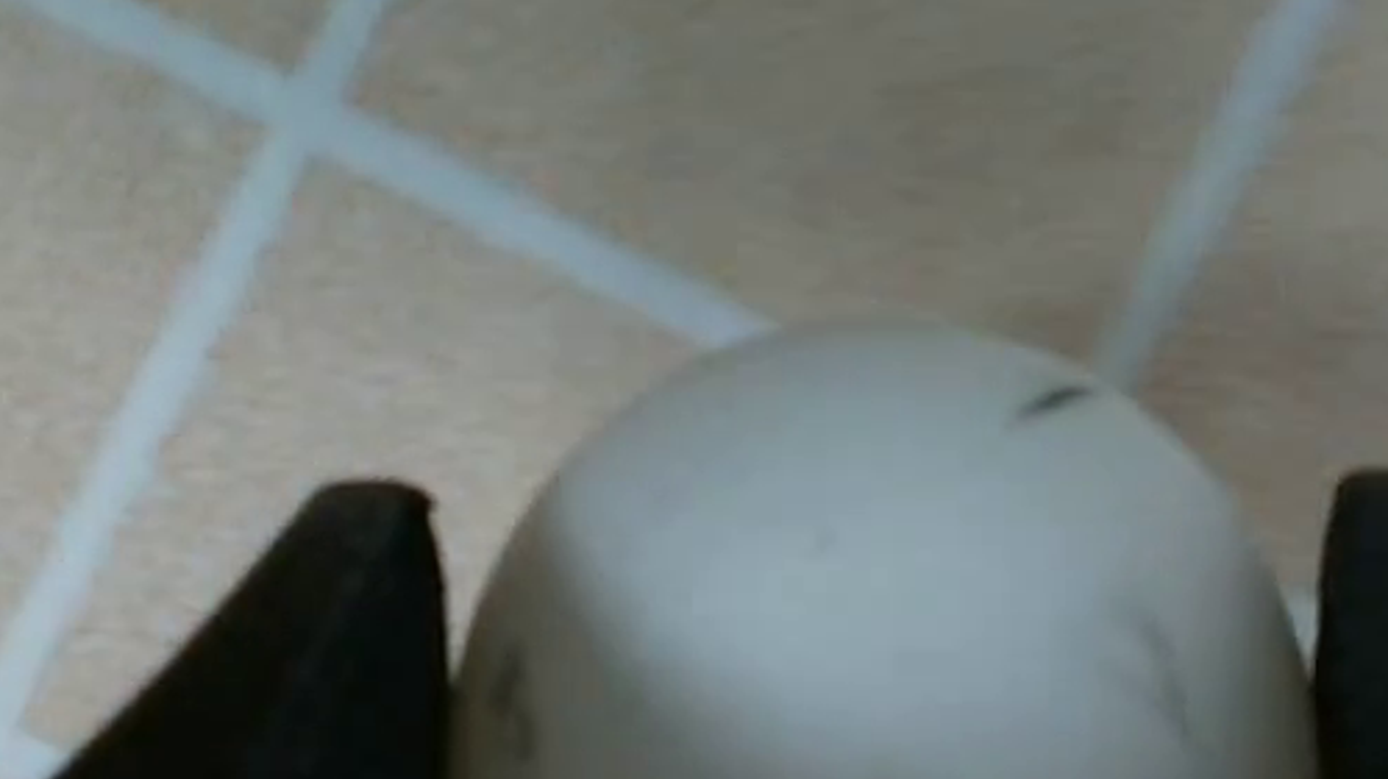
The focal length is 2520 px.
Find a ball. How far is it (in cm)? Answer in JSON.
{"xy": [880, 688], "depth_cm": 9.8}
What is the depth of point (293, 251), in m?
0.14
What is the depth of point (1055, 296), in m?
0.14
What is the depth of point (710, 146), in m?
0.14
